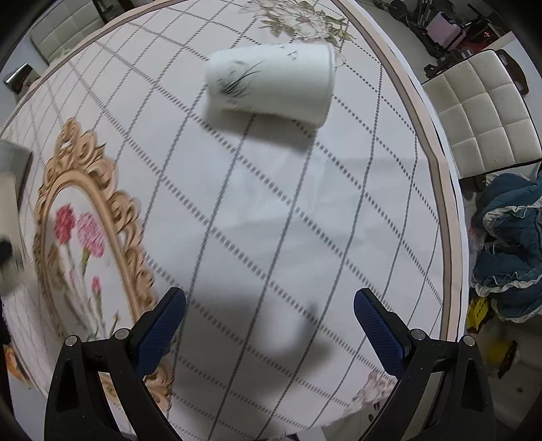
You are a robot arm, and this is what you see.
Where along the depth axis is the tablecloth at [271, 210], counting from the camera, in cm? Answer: About 17.0cm.
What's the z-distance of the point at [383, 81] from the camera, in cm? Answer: About 18.2cm.
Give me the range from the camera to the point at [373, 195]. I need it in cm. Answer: About 17.8cm.
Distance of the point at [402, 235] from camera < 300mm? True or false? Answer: True.
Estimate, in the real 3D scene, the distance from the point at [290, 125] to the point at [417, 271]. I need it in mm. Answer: About 203mm.
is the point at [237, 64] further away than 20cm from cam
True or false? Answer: False.
